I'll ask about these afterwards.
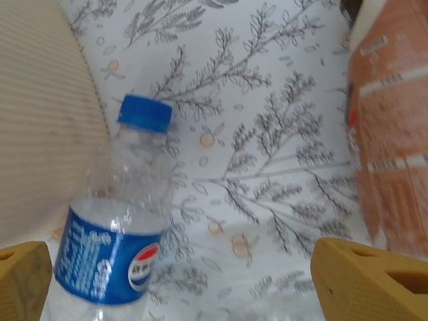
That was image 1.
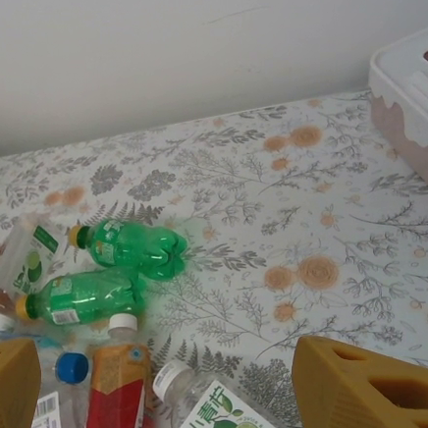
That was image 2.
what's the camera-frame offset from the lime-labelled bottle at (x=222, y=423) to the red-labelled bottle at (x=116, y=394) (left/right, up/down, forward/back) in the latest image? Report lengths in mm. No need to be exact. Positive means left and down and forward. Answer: [91, -10, 31]
